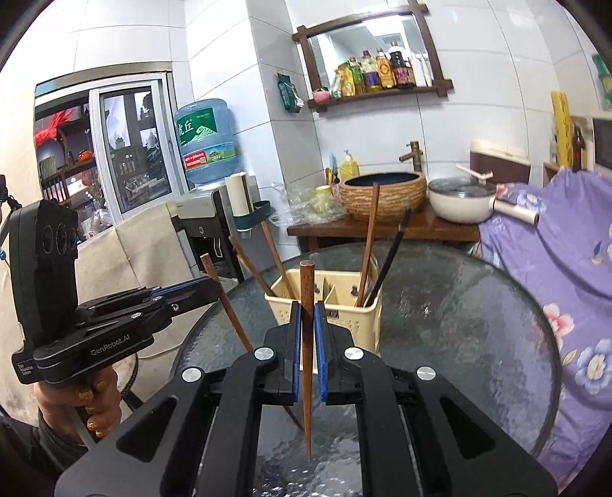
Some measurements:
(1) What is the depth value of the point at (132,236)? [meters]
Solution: 0.868 m
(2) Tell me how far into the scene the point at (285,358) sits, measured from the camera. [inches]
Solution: 3.1 in
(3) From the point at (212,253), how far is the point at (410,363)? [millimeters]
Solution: 1042 mm
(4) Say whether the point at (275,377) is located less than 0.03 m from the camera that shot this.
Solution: no
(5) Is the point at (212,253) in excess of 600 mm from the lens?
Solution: yes
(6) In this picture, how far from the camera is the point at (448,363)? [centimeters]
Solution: 28.6 cm
